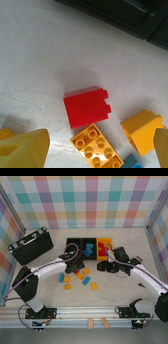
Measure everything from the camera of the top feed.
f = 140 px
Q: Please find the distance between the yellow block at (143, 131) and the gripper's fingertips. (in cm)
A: 7.3 cm
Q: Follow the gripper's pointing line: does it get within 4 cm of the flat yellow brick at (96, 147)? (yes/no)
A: No
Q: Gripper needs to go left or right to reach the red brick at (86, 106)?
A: Left
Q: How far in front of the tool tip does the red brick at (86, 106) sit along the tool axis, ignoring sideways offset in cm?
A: 4.1 cm
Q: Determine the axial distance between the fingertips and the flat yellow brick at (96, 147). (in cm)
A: 3.7 cm
